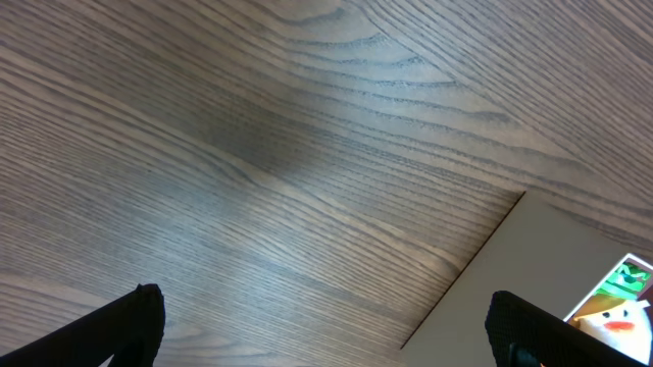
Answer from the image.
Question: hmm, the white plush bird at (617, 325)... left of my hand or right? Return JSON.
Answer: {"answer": "right"}

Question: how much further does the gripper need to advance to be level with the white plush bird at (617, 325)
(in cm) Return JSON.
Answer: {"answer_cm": 12.6}

